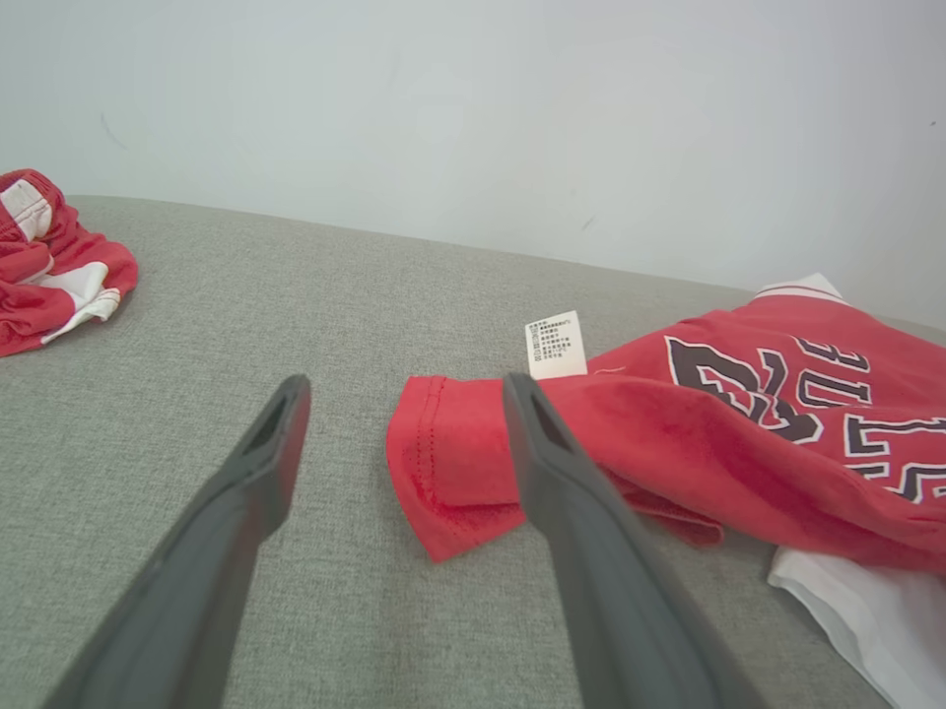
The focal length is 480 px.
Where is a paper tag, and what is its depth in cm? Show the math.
Location: (555, 341)
Edge pixels: (528, 351), (581, 341)
Size in the image = sqrt((581 - 528)**2 + (351 - 341)**2) = 54 px
Real size ~ 2.5 cm
Distance = focal length * real size / size in the image = 480 * 2.5 / 54 = 22.2 cm
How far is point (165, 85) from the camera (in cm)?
52.9
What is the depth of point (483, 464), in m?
0.177
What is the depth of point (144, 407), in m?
0.221
